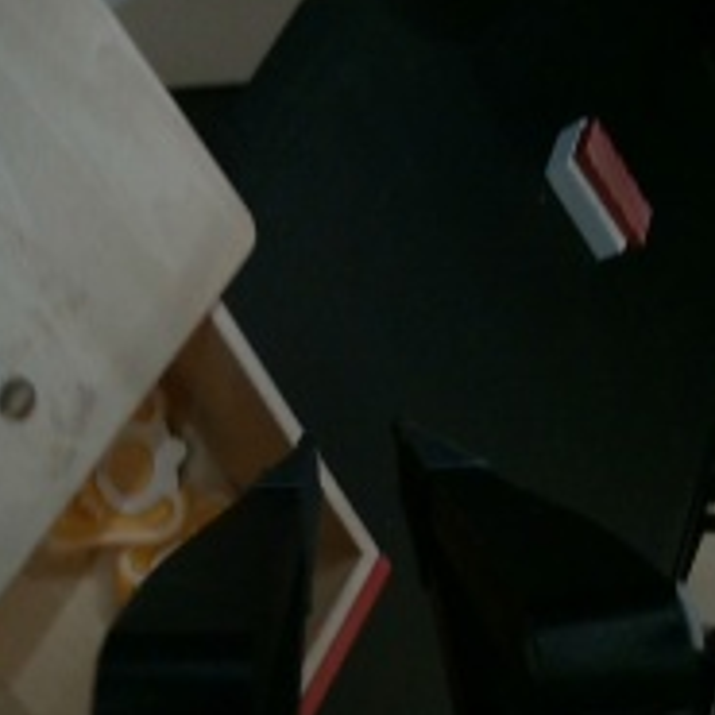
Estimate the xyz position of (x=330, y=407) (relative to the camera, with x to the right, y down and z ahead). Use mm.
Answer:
(-15, 21, 330)

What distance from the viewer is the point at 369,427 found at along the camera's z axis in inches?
13.38

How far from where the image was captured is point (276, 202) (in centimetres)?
32.1

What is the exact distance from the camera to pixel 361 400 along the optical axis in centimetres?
33.8

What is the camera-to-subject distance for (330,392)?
12.98 inches

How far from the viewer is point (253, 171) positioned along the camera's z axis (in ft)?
1.040

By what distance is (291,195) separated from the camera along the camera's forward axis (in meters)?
0.325

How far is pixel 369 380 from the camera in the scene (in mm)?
341

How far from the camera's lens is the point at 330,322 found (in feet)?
1.085

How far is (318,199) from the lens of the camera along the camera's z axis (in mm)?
332
